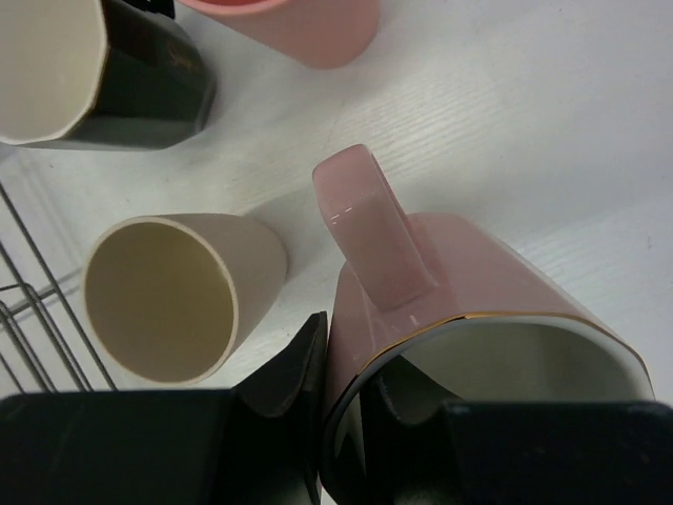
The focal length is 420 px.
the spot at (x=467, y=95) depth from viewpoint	24 cm
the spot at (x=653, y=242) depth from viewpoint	24 cm
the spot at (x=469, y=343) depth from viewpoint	14 cm
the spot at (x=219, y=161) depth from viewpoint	27 cm
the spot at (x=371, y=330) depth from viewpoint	10 cm
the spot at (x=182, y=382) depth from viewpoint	19 cm
